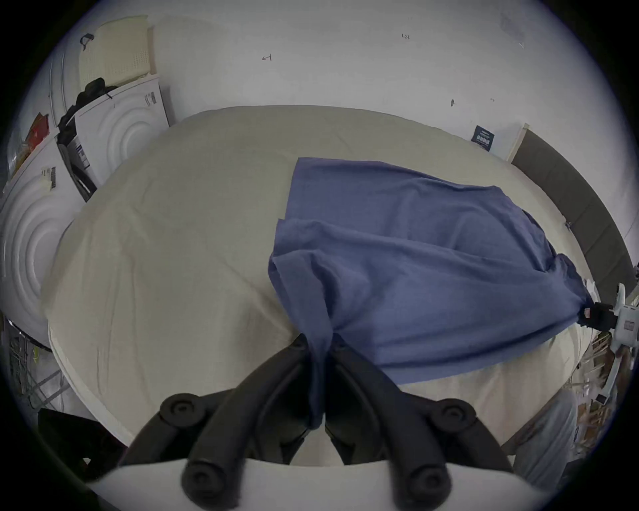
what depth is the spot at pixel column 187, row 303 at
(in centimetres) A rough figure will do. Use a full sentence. From the look of it, the spot at pixel column 187, row 303 is 16 cm from the camera.
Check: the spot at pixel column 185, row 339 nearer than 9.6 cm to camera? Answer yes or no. no
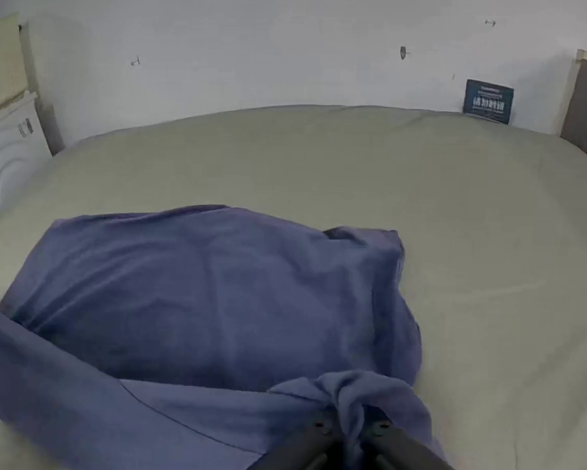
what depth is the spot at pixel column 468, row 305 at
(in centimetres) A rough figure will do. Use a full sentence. From the look of it, the spot at pixel column 468, row 305 is 24 cm from the camera.
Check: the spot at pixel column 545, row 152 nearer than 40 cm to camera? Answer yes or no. no
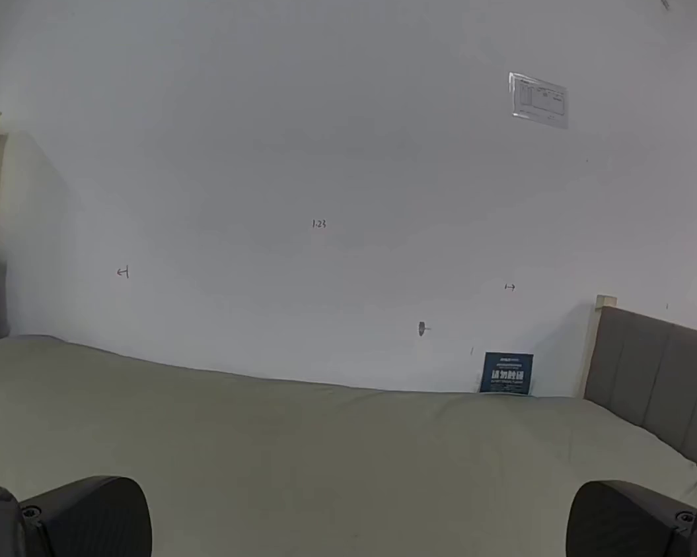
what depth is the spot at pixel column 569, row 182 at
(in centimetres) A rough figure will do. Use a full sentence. From the look of it, the spot at pixel column 569, row 182 is 109 cm from the camera.
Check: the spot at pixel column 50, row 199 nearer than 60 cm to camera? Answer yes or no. no
